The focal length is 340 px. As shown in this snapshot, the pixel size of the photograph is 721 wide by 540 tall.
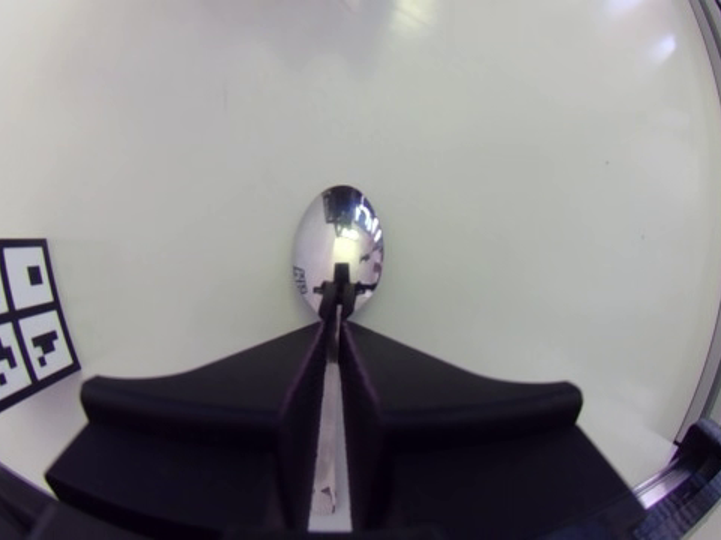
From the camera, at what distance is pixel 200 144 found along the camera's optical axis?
10.6 centimetres

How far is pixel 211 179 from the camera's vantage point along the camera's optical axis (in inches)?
4.25

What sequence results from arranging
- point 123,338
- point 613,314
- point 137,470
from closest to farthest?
1. point 137,470
2. point 123,338
3. point 613,314

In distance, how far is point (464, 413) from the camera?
4.0 centimetres

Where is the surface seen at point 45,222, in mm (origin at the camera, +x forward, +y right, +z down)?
(101, -137, -18)

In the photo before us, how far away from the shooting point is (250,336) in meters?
0.114

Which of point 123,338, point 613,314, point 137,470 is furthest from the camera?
point 613,314

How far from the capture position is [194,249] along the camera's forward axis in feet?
0.359

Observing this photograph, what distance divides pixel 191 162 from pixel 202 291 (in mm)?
47

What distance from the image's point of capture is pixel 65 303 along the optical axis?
4.11 inches

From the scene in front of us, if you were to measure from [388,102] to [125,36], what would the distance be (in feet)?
0.401

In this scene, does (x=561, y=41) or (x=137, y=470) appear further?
(x=561, y=41)

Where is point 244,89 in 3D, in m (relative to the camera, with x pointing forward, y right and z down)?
(0.106, -0.042, -0.066)

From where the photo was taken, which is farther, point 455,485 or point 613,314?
point 613,314

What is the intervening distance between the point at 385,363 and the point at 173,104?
0.383 feet

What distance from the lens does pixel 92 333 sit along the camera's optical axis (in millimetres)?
107

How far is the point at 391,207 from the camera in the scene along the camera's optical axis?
4.53 inches

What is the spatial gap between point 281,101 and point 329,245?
0.055 m

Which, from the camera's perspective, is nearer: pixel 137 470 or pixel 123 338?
pixel 137 470

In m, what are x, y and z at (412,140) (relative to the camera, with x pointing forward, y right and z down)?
(0.114, 0.019, -0.046)

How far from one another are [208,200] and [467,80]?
0.109 metres

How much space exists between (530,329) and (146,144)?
6.59 inches

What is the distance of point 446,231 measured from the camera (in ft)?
0.387
